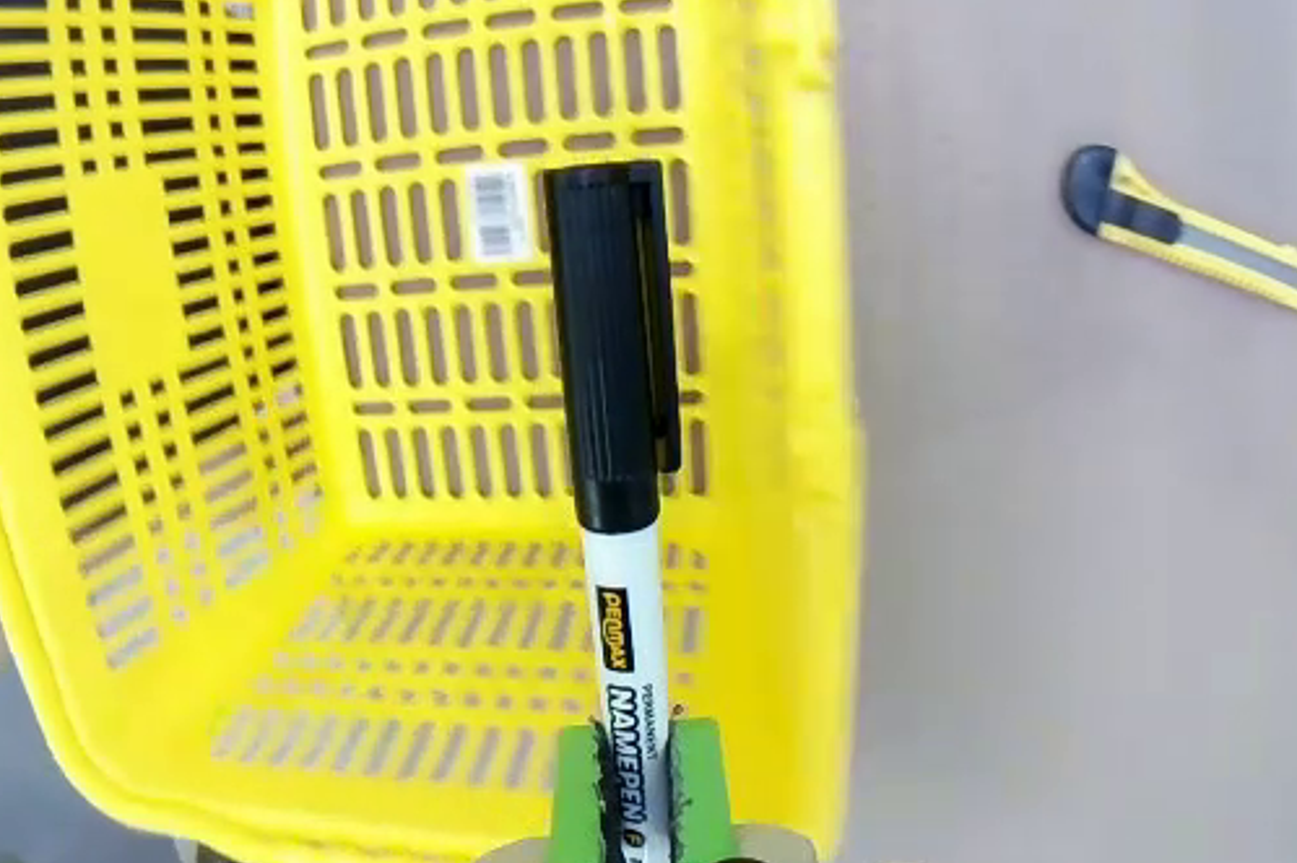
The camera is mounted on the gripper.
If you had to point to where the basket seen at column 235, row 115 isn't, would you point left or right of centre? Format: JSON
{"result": "right"}
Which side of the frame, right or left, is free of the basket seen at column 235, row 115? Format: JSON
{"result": "right"}
